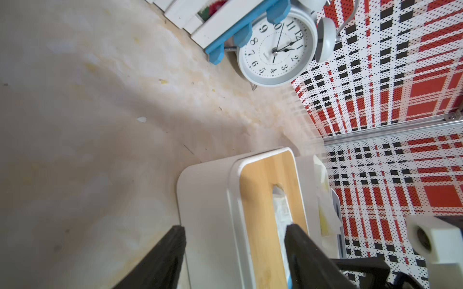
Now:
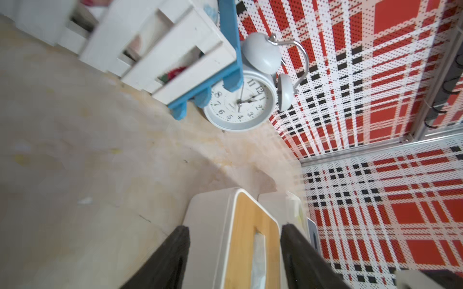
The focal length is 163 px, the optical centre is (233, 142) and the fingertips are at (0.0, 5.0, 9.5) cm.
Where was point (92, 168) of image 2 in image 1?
[145, 92]
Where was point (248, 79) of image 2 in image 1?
[288, 20]
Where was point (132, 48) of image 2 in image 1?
out of view
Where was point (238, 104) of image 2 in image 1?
[273, 53]
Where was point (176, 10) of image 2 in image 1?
out of view
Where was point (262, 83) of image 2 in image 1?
[304, 24]
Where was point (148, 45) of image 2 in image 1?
out of view
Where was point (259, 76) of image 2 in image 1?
[302, 15]
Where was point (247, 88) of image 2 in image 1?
[286, 32]
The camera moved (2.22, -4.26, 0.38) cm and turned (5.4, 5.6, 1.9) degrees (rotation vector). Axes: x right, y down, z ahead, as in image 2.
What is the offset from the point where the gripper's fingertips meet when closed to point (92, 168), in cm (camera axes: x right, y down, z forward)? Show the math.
Same point in image 1: (145, 92)
Lens distortion: small
Corrected for the turn = (145, 92) rotated by (-5.4, -5.6, -1.9) degrees = (124, 109)
Parallax in y = 109 − 168 = -59 px
Pixels from centre = 109 − 142 = -33 px
Depth = (focal length × move down − pixels from centre × move ahead) ÷ parallax = (163 × (-4.26) − (-33) × 0.38) ÷ (-59) = (-694.38 − (-12.54)) ÷ (-59) = -681.84 ÷ (-59) = 11.6 cm
Right of the camera ≈ -10.1 cm
Down from the camera ≈ 1.7 cm
Offset = (right, down, depth) − fingertips = (-10.1, 1.7, 11.6) − (0.0, 5.0, 9.5) = (-10.1, -3.3, 2.1) cm
Is that point where the fingertips would close? no
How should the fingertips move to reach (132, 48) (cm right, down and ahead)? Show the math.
Same point in image 1: out of view, so can't triangulate
Depth ≈ 13.0 cm
Right of the camera ≈ -8.1 cm
Down from the camera ≈ -7.1 cm
Offset = (right, down, depth) − fingertips = (-8.1, -7.1, 13.0) − (0.0, 5.0, 9.5) = (-8.1, -12.1, 3.5) cm
Is that point where the fingertips would close? no
